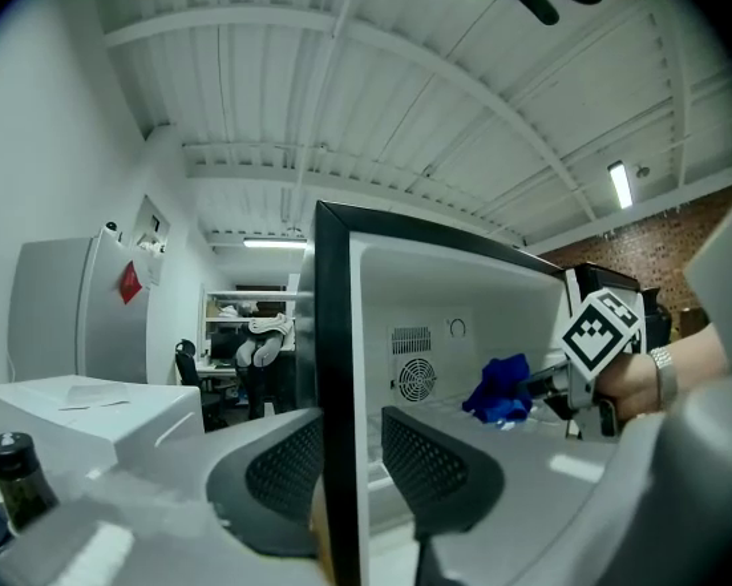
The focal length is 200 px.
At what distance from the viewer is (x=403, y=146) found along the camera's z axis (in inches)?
70.32

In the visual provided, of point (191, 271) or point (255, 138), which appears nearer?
point (255, 138)

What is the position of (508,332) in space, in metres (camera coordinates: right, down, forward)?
(0.287, 0.076, 0.357)

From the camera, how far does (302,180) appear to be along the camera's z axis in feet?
6.457

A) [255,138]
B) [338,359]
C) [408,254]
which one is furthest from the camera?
[255,138]

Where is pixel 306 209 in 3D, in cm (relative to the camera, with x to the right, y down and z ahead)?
(-82.3, -118.9, 265.3)

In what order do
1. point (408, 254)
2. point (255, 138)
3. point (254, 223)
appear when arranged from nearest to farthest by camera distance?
point (408, 254) < point (255, 138) < point (254, 223)

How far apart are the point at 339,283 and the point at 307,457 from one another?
0.306 feet

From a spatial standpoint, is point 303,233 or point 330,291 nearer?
point 330,291

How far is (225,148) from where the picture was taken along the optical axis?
150.0cm

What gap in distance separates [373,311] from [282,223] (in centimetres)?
307.3

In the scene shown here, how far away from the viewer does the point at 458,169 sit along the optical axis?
2054mm

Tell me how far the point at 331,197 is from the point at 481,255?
2575 millimetres

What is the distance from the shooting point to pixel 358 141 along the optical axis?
171.0 cm

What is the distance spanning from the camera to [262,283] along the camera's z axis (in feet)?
11.903

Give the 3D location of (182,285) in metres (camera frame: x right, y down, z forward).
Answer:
(-2.259, -0.138, 1.932)

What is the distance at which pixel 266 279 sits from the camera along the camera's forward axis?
356.5cm

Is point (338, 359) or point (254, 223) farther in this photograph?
point (254, 223)

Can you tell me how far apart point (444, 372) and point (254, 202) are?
292.0cm

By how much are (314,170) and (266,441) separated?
2504mm

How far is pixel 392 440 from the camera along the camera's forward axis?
8.3cm

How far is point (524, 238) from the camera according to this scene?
139.07 inches

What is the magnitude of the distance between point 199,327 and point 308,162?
2.692 m
